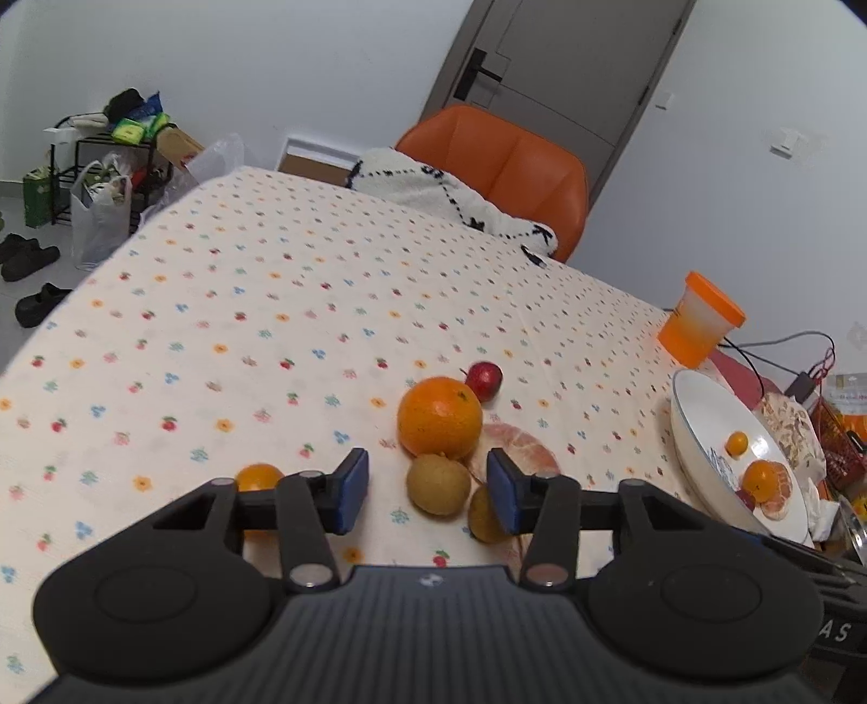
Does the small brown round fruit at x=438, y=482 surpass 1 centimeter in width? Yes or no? yes
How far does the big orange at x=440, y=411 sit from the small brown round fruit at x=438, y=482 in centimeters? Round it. 3
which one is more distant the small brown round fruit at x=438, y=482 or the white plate white plate
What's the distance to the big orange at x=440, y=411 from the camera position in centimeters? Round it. 18
